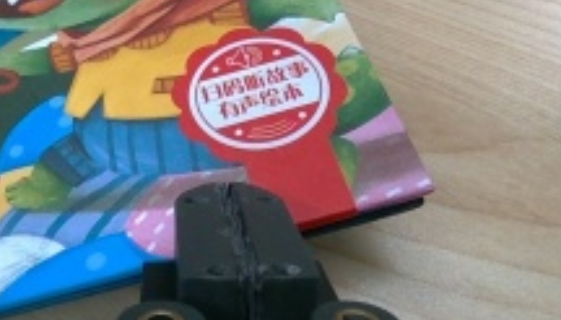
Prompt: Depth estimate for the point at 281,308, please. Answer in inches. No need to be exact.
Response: About 3 inches

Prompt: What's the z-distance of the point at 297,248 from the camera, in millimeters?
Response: About 82 millimeters

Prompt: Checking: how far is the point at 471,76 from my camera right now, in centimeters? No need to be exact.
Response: About 16 centimeters

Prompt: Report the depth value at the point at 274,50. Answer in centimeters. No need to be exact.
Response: About 13 centimeters

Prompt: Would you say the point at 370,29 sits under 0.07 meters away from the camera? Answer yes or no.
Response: No

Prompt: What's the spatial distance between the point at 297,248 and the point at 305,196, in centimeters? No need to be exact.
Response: About 3 centimeters

